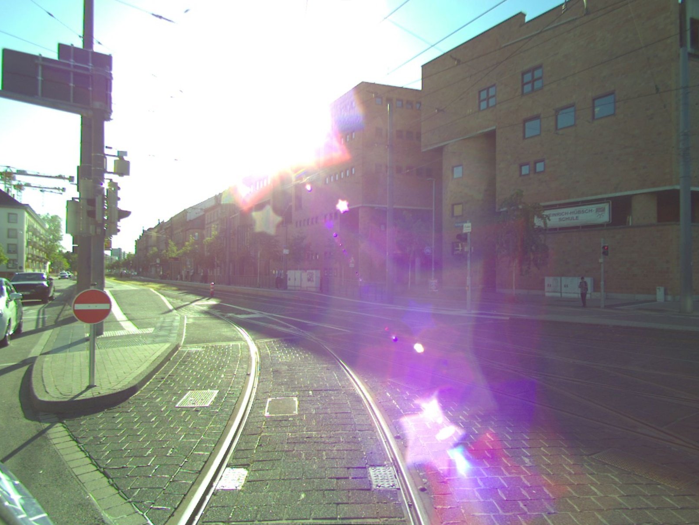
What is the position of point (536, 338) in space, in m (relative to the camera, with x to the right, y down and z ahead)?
(4.29, 1.68, 9.99)

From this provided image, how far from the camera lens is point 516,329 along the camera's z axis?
11.4m

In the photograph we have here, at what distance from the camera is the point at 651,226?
1028 inches

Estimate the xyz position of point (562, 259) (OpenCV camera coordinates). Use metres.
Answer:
(14.92, -0.22, 30.54)

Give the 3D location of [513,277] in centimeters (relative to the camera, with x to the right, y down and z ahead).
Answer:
(1266, 109, 3371)

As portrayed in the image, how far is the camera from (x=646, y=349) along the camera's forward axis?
27.6 ft

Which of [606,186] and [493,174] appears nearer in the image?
[606,186]

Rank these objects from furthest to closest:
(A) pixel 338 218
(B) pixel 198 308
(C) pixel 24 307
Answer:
(A) pixel 338 218, (B) pixel 198 308, (C) pixel 24 307

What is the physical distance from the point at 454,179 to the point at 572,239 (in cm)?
1209

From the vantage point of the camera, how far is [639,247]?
87.3 ft

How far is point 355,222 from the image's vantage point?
1993 inches

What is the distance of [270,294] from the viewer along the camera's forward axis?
2673 centimetres

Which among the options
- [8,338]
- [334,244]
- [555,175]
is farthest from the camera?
[334,244]

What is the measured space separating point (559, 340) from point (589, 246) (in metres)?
22.5

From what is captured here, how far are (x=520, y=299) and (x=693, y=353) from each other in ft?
63.5

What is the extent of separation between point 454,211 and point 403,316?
25.8m

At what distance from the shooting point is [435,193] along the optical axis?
48314 mm

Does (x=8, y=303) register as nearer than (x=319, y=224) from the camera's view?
Yes

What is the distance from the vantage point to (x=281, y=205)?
67.6 meters

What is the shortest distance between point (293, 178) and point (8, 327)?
52.8 meters

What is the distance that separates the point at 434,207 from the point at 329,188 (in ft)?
41.5

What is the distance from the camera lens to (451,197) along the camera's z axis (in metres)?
38.9

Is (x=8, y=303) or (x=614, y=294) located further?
(x=614, y=294)
